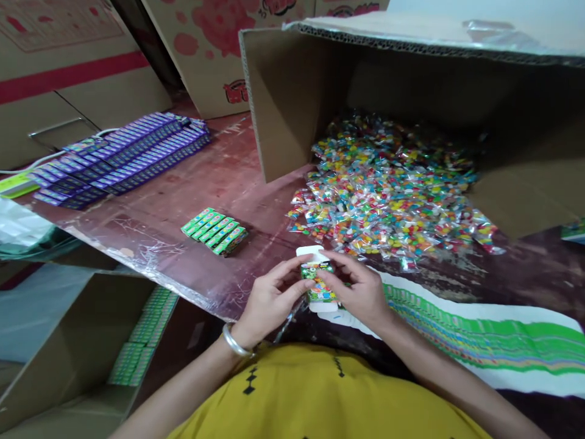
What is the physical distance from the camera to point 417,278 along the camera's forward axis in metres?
0.39

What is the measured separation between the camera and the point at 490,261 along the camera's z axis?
0.42 m

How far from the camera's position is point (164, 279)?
388mm

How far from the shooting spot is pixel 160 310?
0.91 meters

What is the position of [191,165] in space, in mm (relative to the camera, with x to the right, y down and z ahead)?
(-302, -214, 577)

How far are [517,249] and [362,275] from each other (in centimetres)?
46.0

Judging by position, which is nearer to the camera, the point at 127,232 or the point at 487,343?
the point at 487,343

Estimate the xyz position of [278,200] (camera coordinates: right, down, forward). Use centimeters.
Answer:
(-3.7, -6.6, 50.4)

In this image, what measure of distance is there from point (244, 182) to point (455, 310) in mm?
587

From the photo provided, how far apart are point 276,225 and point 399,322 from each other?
0.32 m

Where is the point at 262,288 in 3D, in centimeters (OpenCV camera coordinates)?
(-4.0, 12.2, 25.8)

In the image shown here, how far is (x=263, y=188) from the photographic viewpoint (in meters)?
0.53

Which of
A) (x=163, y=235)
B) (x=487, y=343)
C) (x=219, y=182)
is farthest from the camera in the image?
(x=219, y=182)

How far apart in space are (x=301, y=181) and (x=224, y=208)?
9.16 inches

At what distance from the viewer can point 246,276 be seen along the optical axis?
392 mm

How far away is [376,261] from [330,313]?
168 mm

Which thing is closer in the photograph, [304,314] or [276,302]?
[276,302]

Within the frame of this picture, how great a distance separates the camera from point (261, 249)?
0.43 metres

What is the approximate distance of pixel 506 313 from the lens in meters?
0.33

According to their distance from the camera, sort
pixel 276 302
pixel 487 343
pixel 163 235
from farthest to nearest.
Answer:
pixel 163 235
pixel 487 343
pixel 276 302

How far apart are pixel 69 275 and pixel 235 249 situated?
1.42 meters

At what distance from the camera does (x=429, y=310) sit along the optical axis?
1.109 feet

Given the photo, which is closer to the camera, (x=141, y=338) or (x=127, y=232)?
(x=127, y=232)
